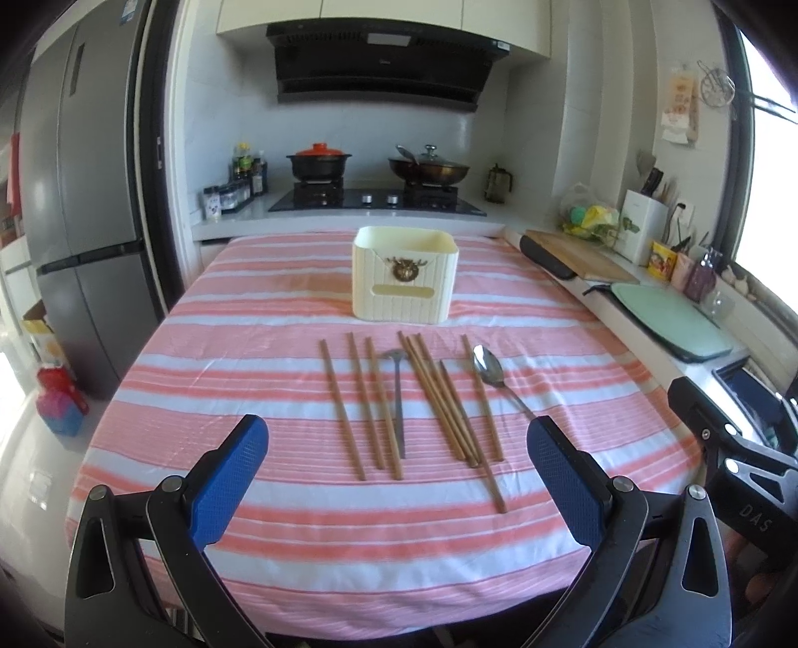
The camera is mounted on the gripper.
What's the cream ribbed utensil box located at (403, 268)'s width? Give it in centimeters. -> 15.6 cm.
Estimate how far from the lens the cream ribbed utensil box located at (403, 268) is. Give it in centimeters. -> 45.0 cm.
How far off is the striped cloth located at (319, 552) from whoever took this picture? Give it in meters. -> 0.202 m.
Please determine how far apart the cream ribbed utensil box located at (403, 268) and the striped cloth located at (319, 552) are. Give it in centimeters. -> 37.8 cm.
